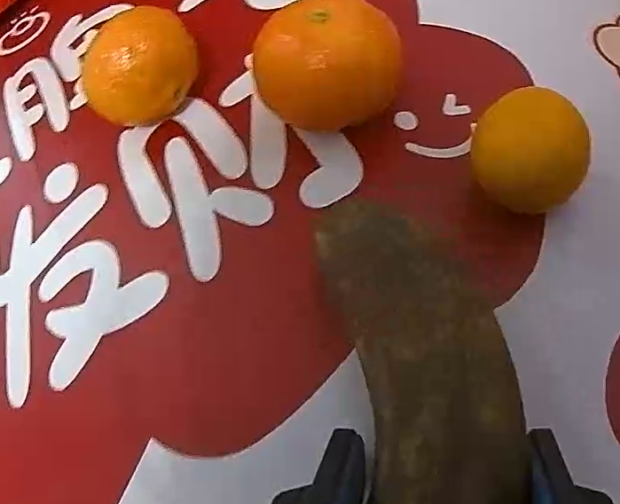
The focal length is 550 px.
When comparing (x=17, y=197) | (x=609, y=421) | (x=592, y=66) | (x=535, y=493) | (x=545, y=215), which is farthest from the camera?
(x=17, y=197)

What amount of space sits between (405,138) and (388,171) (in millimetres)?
13

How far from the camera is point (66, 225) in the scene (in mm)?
178

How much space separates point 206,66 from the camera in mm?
198

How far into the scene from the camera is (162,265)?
0.162 metres

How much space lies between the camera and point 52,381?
6.04 inches

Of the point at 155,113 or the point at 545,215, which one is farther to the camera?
the point at 155,113

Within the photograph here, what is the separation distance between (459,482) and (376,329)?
0.120 feet

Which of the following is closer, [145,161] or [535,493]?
[535,493]

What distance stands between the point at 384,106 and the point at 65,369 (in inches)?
4.96

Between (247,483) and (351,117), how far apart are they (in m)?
0.106

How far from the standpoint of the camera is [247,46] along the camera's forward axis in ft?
0.650

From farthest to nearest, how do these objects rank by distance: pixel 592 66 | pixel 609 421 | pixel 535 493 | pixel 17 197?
1. pixel 17 197
2. pixel 592 66
3. pixel 609 421
4. pixel 535 493

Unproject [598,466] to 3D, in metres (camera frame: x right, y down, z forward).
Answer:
(0.070, 0.053, 0.113)

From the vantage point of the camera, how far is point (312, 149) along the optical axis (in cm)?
17.0

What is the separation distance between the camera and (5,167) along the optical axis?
0.654 ft

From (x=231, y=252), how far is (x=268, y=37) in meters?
0.064

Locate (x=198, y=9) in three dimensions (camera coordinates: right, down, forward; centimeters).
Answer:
(-5.2, -10.4, 21.6)

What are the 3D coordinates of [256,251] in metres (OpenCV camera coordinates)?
(-0.015, 0.000, 0.158)

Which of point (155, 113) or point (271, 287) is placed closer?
point (271, 287)

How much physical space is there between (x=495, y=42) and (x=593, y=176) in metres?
0.065

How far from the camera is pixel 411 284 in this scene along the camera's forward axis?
11.5 cm

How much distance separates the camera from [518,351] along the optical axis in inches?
5.14
